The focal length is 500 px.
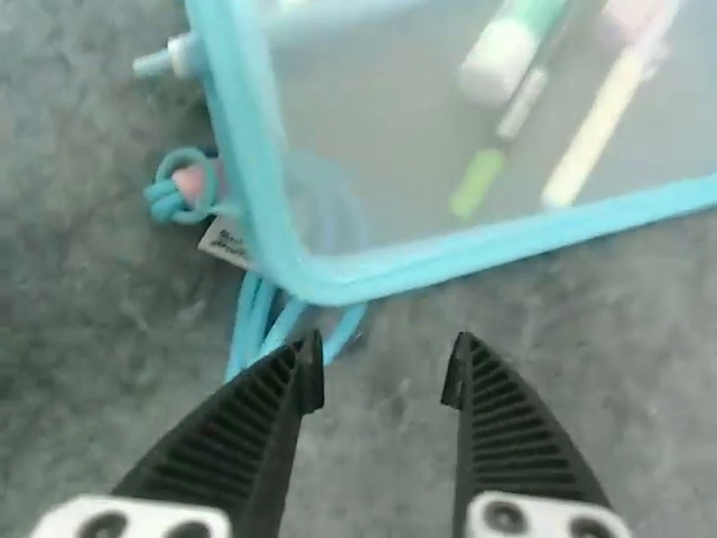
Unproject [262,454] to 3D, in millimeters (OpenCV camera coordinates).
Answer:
(-19, 33, 91)

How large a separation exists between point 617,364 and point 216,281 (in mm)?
150

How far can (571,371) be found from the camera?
18.9 cm

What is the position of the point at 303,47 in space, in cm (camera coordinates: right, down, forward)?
(-2.3, -7.7, 17.5)

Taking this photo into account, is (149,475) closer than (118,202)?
Yes

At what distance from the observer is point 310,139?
6.90 inches

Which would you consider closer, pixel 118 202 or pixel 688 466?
pixel 118 202

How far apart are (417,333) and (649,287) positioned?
93mm

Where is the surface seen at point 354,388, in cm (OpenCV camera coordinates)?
(-0.5, 4.1, 17.5)

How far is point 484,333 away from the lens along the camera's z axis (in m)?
0.18

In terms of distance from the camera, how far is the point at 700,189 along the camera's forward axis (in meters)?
0.20

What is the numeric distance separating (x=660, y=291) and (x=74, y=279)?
8.25 inches

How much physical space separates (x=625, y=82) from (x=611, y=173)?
0.116 ft

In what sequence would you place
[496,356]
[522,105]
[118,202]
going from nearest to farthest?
[496,356]
[118,202]
[522,105]

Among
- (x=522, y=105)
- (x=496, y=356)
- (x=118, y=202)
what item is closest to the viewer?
(x=496, y=356)

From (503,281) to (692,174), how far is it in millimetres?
88

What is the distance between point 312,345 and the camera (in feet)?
0.40

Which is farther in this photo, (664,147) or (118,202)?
(664,147)

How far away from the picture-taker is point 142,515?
71 mm

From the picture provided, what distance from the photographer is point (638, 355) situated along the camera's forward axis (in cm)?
19.4

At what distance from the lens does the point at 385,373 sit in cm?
17.7

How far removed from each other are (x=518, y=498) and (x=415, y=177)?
12.4 centimetres

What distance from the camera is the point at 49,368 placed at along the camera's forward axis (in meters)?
0.16
